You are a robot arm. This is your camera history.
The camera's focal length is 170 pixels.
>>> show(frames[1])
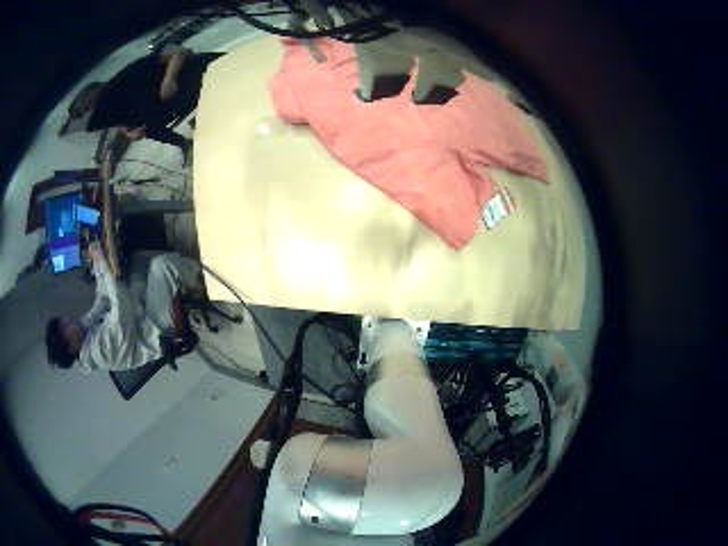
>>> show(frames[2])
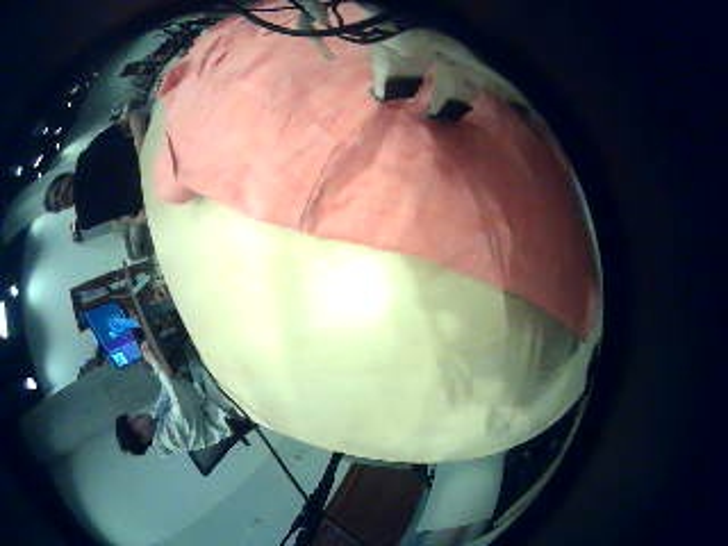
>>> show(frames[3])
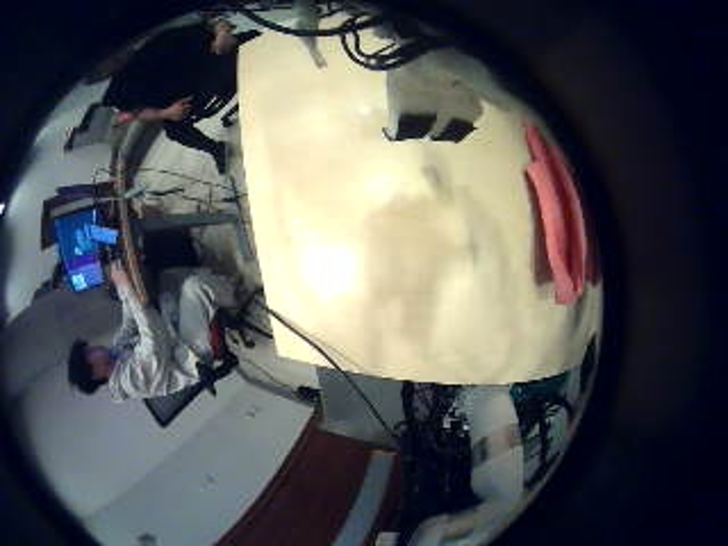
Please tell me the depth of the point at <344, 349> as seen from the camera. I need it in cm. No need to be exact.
roughly 26 cm
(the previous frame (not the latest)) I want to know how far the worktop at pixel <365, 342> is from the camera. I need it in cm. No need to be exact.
roughly 10 cm
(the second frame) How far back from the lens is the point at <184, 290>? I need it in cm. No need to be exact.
roughly 24 cm
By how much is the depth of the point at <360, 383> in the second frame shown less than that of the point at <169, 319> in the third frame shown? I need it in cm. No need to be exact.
74 cm
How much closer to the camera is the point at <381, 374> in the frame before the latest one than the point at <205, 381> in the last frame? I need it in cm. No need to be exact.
73 cm
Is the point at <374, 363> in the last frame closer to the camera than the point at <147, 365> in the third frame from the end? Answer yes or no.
yes
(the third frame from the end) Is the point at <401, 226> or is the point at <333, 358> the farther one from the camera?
the point at <333, 358>
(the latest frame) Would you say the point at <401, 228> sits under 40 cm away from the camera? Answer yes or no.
yes
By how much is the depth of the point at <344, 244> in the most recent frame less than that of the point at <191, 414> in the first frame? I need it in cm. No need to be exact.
101 cm
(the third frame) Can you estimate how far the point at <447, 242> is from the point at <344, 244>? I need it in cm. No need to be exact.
roughly 12 cm
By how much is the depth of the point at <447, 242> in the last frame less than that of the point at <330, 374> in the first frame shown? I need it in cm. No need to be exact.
43 cm
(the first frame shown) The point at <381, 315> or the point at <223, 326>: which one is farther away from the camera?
the point at <223, 326>
